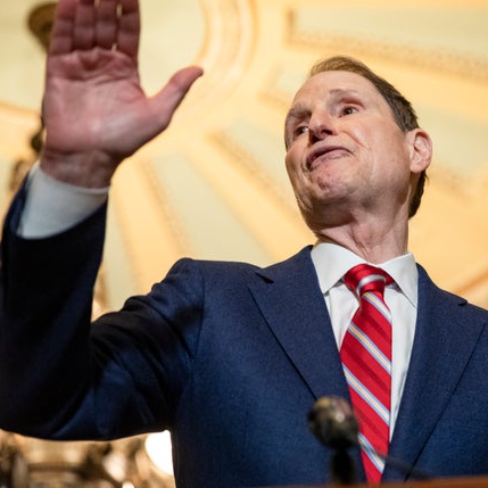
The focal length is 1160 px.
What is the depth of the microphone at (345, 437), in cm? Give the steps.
Edges: (325, 396), (420, 480)
Real size across the view ≈ 13.9 cm
Size in pixels = √((420 - 325)² + (480 - 396)²) = 127 px
Depth = focal length · real size / size in pixels = 1160 · 13.9 / 127 = 127.0 cm
